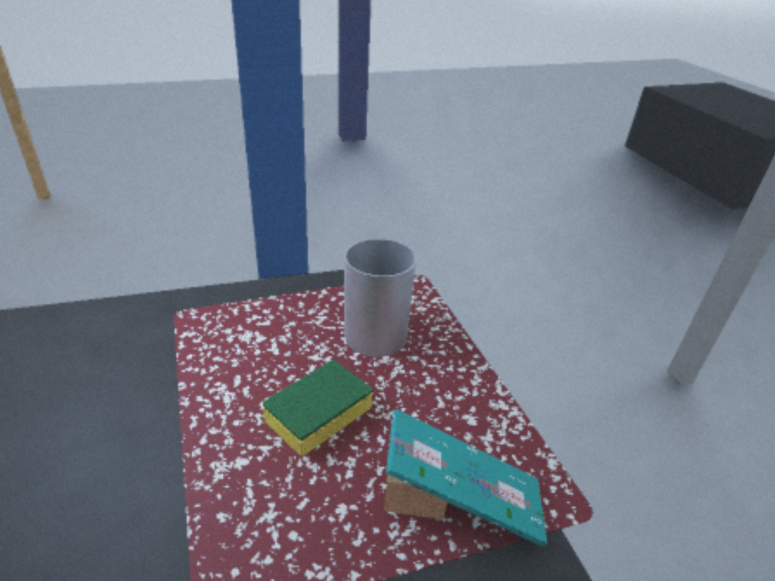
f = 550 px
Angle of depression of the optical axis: 35°
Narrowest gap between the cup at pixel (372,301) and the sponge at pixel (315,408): 5.6 cm
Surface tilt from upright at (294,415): 89°
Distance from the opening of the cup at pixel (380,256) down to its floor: 12.7 cm
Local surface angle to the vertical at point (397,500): 0°
